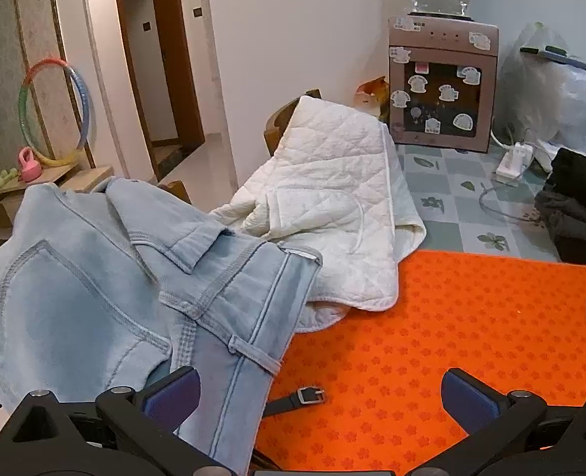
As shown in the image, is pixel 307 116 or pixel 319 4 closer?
pixel 307 116

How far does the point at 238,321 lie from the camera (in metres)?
0.330

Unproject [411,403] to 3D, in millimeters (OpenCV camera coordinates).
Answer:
(122, 171, 345)

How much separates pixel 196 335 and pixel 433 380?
0.842 ft

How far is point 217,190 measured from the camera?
2.620 m

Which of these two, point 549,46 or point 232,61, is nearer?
point 549,46

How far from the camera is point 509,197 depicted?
0.675 m

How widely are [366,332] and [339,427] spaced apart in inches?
5.22

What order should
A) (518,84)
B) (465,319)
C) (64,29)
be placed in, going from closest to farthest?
1. (465,319)
2. (518,84)
3. (64,29)

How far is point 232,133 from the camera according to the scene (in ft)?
4.265

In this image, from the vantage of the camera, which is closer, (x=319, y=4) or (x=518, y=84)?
(x=518, y=84)

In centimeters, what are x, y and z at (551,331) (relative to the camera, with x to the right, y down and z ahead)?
(33.5, 11.4, 38.8)

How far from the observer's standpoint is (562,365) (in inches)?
13.49

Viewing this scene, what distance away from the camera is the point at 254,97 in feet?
3.955

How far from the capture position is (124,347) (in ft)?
0.896

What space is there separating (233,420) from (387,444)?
15.2cm

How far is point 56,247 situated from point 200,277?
140 millimetres

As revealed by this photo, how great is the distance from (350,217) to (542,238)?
354 millimetres

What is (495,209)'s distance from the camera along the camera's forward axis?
0.643 meters

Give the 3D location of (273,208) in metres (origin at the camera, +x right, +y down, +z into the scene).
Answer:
(-0.028, -0.042, 0.520)

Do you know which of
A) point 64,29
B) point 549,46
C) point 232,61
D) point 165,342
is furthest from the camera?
point 64,29

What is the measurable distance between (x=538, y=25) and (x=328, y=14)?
61.4 cm

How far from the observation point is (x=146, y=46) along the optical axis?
3.206 m
